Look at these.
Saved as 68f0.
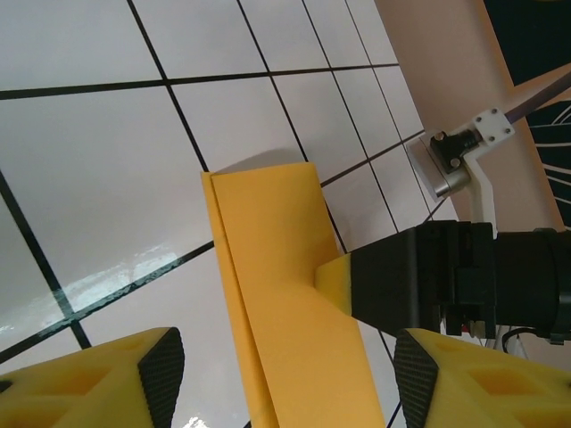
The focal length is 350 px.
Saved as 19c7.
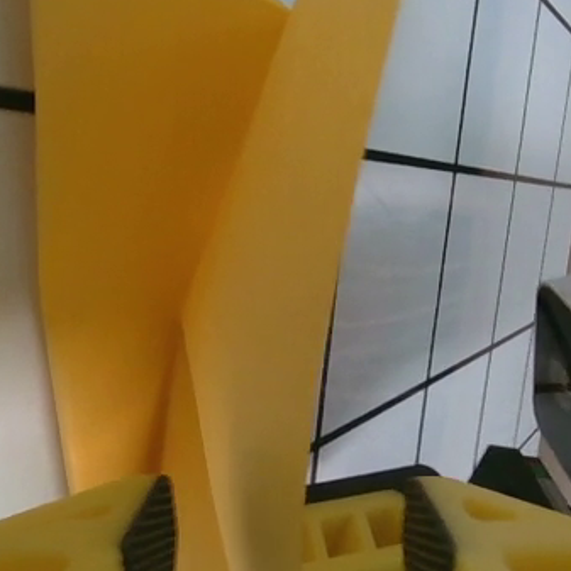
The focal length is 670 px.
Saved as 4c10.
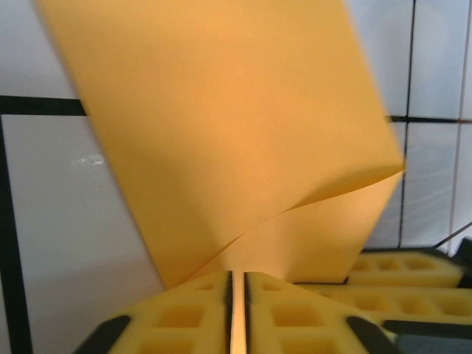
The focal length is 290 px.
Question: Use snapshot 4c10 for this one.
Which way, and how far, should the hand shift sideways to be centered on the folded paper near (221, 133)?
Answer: 0.6 centimetres to the left

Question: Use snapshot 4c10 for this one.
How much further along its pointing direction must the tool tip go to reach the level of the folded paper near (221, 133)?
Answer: 2.4 centimetres

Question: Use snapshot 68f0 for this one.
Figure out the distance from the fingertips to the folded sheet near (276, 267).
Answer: 13.8 centimetres

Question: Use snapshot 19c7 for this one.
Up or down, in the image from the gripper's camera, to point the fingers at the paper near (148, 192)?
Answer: Up

